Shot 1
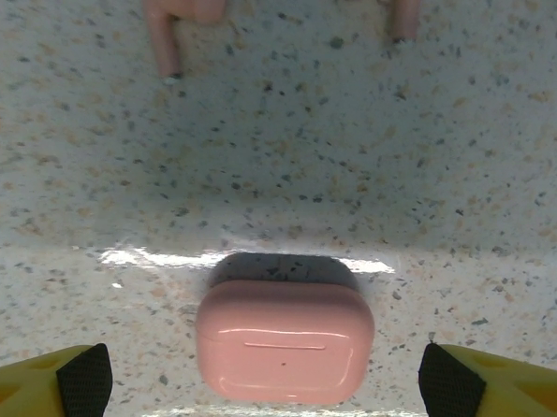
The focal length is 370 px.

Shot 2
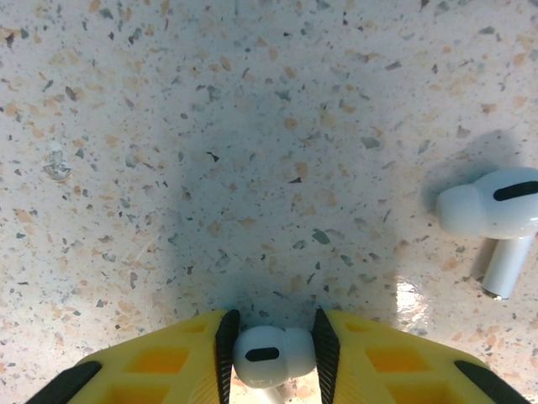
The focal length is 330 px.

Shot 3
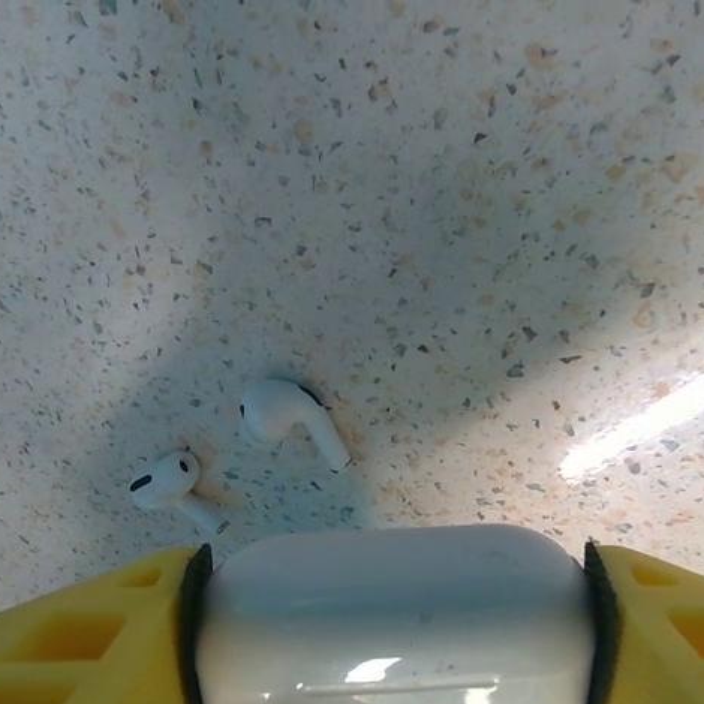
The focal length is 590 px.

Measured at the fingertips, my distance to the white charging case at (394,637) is 0.018 metres.
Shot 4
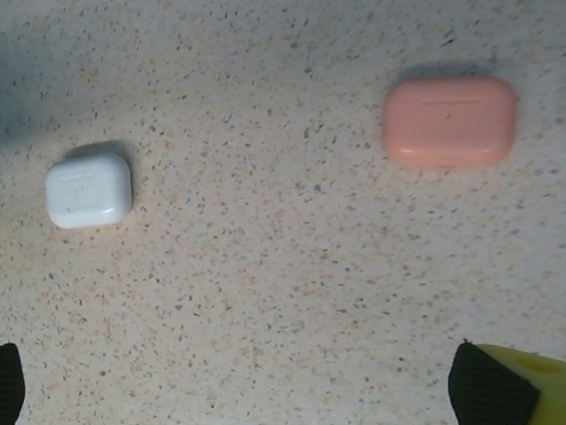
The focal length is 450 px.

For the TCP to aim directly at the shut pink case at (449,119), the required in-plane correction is 0.103 metres to the right and 0.014 metres up.
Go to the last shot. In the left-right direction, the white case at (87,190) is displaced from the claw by 0.089 metres to the left.
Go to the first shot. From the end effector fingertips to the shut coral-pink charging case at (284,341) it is 0.025 metres.
